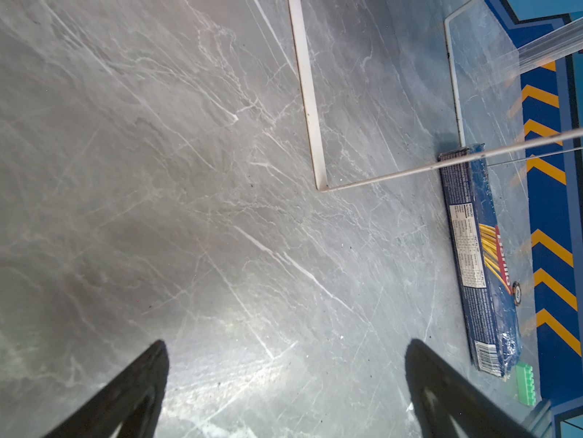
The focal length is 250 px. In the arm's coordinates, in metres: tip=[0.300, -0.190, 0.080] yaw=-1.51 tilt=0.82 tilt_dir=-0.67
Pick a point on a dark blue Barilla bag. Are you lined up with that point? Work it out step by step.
Dark blue Barilla bag: pixel (481, 257)
Going straight down, the gripper lands at: (225, 313)
Offset right in the picture ≈ 0.307 m
Offset up in the picture ≈ 0.021 m
Picture right, in the arm's axes = (cos(yaw), sin(yaw)) = (cos(-1.51), sin(-1.51)) = (0.061, -0.998)
Picture up, in the arm's axes = (-sin(yaw), cos(yaw)) = (0.998, 0.061)
Move = offset right · picture right + offset up · picture up = 0.307 · (0.061, -0.998) + 0.021 · (0.998, 0.061) = (0.040, -0.305) m
New position = tip + move = (0.300, -0.190) + (0.040, -0.305) = (0.340, -0.495) m
Length of the move = √(0.040² + (-0.305)²) = 0.308 m
Lined up (within 0.02 m)? 0.308 ≥ 0.02, so no
